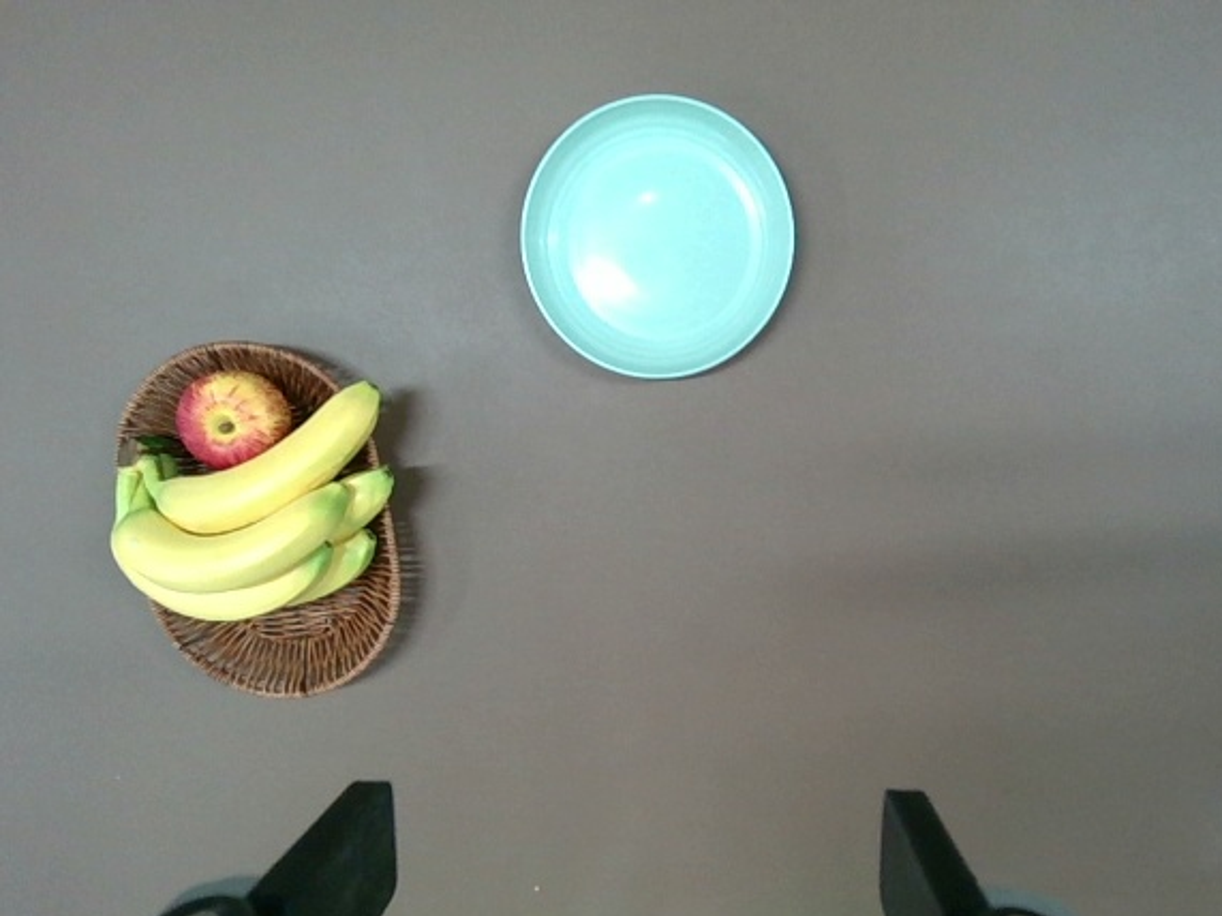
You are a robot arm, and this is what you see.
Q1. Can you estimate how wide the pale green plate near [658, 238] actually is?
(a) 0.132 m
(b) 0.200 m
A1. b

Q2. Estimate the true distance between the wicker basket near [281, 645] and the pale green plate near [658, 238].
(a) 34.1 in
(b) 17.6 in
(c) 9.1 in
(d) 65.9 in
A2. b

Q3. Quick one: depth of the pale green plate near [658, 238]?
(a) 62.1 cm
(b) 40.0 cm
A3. a

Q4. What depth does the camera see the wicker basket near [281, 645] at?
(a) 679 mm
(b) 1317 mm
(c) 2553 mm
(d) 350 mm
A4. a

